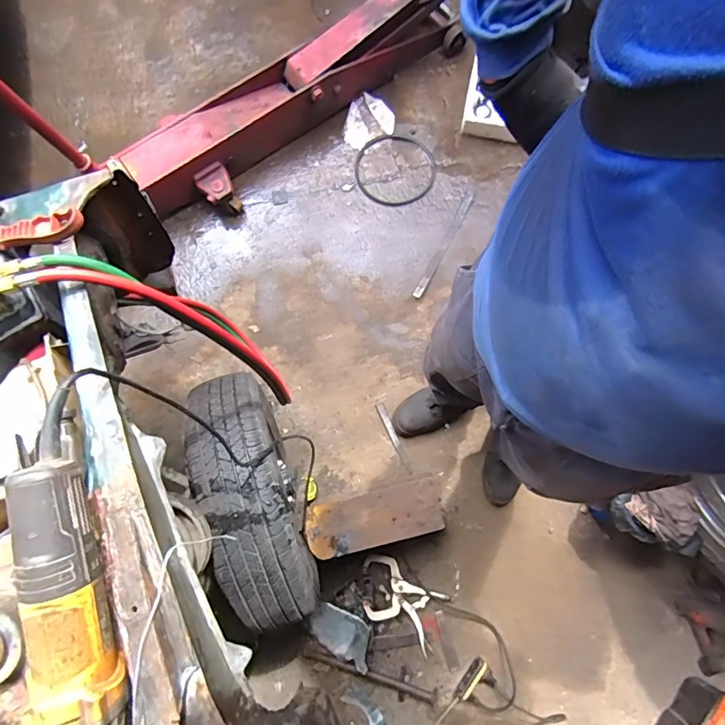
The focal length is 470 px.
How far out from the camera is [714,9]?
0.576 ft

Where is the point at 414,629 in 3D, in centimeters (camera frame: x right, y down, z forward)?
(14.5, 74.1, 129.3)

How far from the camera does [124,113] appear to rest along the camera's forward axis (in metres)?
1.71

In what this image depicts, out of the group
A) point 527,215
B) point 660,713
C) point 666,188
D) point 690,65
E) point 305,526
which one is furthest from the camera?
point 660,713

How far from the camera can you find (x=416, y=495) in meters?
1.13

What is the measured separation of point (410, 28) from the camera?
166.5cm

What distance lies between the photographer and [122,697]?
39.0 cm

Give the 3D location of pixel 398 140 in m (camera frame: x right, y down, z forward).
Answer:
(0.132, -0.815, 1.716)

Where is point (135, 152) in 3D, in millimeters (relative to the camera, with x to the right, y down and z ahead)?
(-701, -648, 1438)

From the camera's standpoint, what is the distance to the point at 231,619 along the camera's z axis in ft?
4.30

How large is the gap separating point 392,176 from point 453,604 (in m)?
1.40

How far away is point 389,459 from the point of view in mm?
1401

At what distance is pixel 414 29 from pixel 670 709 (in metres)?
2.26

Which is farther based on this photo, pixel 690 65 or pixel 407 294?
pixel 407 294

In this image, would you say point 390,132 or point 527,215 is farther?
point 390,132

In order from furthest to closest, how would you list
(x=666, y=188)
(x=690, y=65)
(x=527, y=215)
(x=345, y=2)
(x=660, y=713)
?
(x=345, y=2)
(x=660, y=713)
(x=527, y=215)
(x=666, y=188)
(x=690, y=65)

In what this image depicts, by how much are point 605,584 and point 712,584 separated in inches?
11.57

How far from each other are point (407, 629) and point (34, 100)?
216.7cm

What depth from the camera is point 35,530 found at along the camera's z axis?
368mm

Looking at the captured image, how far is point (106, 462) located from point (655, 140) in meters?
0.50

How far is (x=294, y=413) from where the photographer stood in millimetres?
1433

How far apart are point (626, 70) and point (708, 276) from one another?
105 mm
